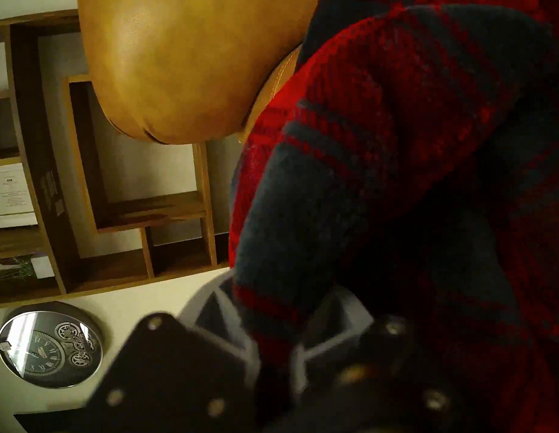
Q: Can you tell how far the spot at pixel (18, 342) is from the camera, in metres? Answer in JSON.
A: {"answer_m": 1.350}
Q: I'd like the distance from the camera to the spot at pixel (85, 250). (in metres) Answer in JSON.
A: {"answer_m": 1.391}
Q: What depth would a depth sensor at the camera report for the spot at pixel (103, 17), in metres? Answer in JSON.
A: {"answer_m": 0.332}
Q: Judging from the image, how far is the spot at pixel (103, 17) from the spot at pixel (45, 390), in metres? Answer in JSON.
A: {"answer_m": 2.202}
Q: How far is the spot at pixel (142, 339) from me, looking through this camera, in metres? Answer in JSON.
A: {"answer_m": 0.073}
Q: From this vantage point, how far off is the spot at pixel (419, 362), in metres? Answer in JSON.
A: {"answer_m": 0.068}
